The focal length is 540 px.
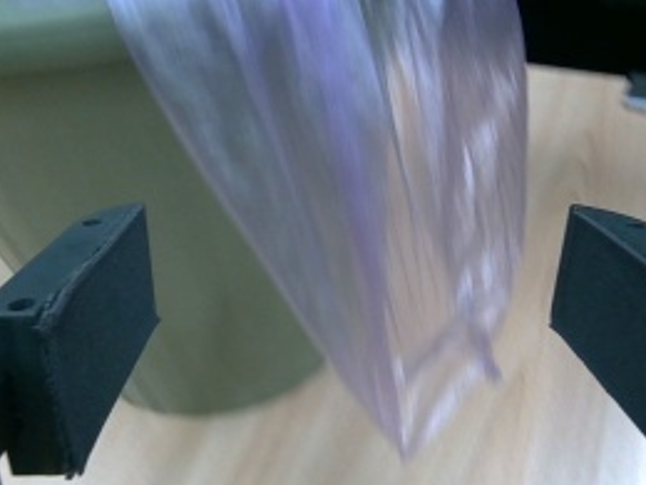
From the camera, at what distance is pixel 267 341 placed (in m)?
0.234

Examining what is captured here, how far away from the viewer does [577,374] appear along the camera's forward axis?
26.2 centimetres

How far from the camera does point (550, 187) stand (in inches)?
14.49

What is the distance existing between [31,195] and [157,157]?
41 millimetres

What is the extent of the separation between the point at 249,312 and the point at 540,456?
13.9 centimetres

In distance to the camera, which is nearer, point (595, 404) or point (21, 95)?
point (21, 95)

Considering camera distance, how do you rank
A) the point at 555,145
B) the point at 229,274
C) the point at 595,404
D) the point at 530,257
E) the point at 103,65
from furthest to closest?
the point at 555,145 → the point at 530,257 → the point at 595,404 → the point at 229,274 → the point at 103,65

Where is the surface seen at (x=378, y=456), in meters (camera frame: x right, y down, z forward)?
(0.024, 0.093, 0.238)

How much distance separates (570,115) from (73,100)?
1.316 feet

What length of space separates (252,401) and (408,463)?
0.249 feet

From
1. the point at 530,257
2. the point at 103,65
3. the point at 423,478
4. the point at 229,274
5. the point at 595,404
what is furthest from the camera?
the point at 530,257

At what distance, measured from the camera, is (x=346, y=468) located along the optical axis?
9.22 inches

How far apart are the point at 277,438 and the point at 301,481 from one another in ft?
0.073

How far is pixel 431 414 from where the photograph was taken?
0.250 meters

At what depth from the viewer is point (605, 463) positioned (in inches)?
9.07

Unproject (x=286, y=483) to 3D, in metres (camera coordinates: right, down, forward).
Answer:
(-0.015, 0.102, 0.231)

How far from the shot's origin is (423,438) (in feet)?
0.783

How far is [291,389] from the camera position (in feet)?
0.867

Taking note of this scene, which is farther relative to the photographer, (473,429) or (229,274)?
(473,429)

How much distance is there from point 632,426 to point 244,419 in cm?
17.4

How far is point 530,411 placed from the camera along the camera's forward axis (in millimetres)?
250

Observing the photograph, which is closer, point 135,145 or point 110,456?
point 135,145

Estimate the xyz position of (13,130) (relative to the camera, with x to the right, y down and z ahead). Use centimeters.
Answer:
(-8.5, -3.1, 14.4)
